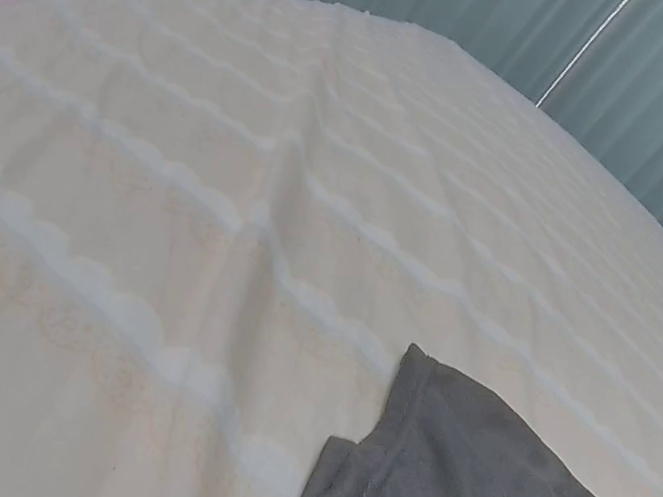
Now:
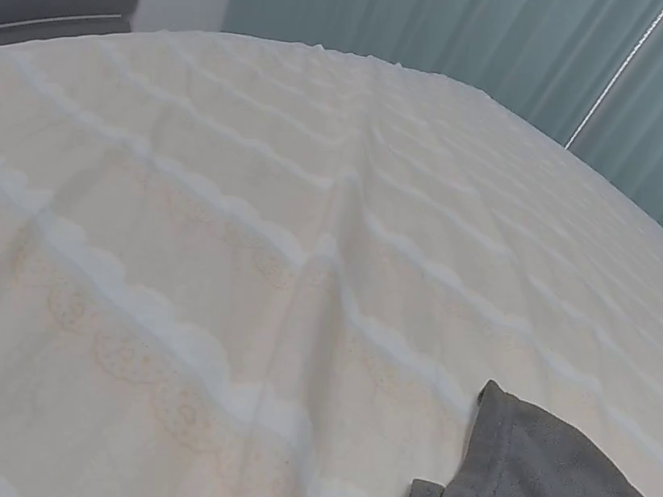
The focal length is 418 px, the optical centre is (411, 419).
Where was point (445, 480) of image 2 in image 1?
[359, 437]
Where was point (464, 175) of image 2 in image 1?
[418, 133]
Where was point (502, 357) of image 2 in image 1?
[431, 319]
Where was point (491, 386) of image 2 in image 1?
[413, 348]
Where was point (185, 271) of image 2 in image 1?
[124, 241]
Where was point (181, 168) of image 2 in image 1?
[126, 133]
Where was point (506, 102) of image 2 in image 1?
[480, 53]
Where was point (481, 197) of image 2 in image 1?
[432, 156]
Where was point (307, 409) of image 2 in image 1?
[233, 371]
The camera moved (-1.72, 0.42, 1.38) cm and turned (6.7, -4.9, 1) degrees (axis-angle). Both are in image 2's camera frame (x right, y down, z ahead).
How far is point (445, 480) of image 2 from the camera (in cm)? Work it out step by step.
In image 1: (359, 437)
Lens distortion: small
Corrected for the turn = (359, 437) rotated by (-6.7, 4.9, -1) degrees = (395, 487)
Parallax in x = 395 − 445 = -50 px
Pixels from centre = 395 − 411 = -16 px
Depth = (focal length × move right − pixels from centre × move ahead) / parallax = (418 × (-1.72) − (-16) × 1.38) / (-50) = (-718.96 − (-22.08)) / (-50) = -696.88 / (-50) = 13.9 cm
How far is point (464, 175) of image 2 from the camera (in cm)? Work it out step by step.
In image 1: (418, 133)
Lens distortion: too large to triangulate
Estimated depth ≈ 36.5 cm
